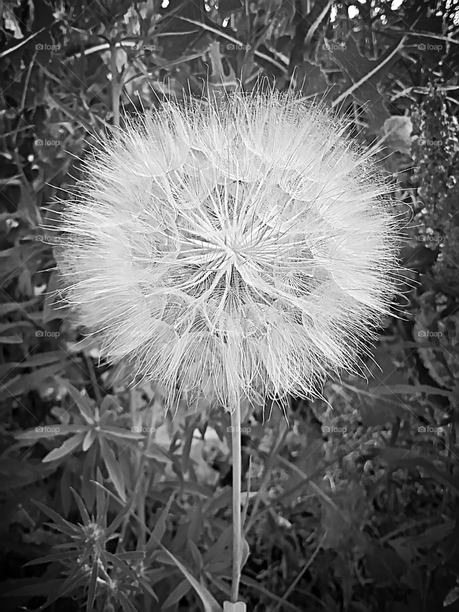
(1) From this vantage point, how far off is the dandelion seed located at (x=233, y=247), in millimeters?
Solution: About 139 millimeters.
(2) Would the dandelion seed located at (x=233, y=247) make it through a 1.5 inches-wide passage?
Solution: no
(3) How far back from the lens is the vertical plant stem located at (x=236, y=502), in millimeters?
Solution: Close to 158 millimeters.
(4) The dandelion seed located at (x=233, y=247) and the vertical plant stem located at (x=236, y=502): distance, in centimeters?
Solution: Just about 6.6 centimeters.
